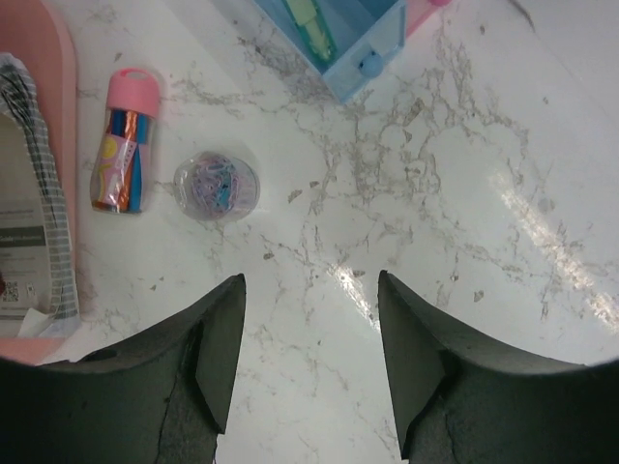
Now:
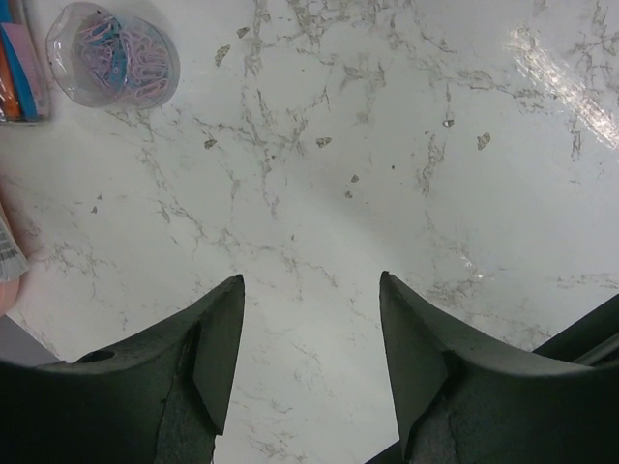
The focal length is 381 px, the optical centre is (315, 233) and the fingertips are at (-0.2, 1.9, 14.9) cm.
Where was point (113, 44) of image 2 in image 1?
[223, 179]
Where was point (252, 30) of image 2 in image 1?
[321, 184]
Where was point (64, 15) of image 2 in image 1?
[196, 156]
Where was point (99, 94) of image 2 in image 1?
[198, 209]
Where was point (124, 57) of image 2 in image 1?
[228, 188]
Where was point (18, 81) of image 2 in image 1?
[134, 184]
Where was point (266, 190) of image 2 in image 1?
[305, 301]
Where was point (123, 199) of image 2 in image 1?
[181, 284]
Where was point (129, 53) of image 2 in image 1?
[234, 187]
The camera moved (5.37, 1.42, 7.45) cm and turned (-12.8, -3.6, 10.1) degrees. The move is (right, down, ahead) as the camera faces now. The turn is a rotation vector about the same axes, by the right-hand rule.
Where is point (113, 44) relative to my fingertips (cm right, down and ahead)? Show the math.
In image 1: (223, 179)
Lens distortion: small
Without the rotation = (223, 179) rotated by (12.8, 3.6, -10.1) degrees = (228, 106)
Parallax in x = 228 − 113 = 115 px
Pixels from centre = 228 − 315 = -87 px
Depth = (focal length × move right − pixels from centre × move ahead) / parallax = (381 × 5.37 − (-87) × 7.45) / 115 = (2045.97 − (-648.15)) / 115 = 2694.12 / 115 = 23.4 cm
Right of the camera ≈ -12.5 cm
Down from the camera ≈ -11.7 cm
Offset = (right, down, depth) − fingertips = (-12.5, -11.7, 23.4) − (-0.2, 1.9, 14.9) = (-12.3, -13.6, 8.5) cm
If I closed now, would that point be between the fingertips? no
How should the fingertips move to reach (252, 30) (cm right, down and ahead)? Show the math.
In image 1: (321, 184)
Lens distortion: small
Without the rotation = (321, 184) rotated by (12.8, 3.6, -10.1) degrees = (329, 91)
Parallax in x = 329 − 252 = 77 px
Pixels from centre = 329 − 315 = 14 px
Depth = (focal length × move right − pixels from centre × move ahead) / parallax = (381 × 5.37 − 14 × 7.45) / 77 = (2045.97 − 104.3) / 77 = 1941.67 / 77 = 25.2 cm
Right of the camera = (x − centre x) × depth / focal length = (252 − 315) × 25.2 / 381 = -4.2 cm
Down from the camera = (y − centre y) × depth / focal length = (30 − 233) × 25.2 / 381 = -13.4 cm
Offset = (right, down, depth) − fingertips = (-4.2, -13.4, 25.2) − (-0.2, 1.9, 14.9) = (-4.0, -15.3, 10.3) cm
If I closed now, would that point be between the fingertips? no
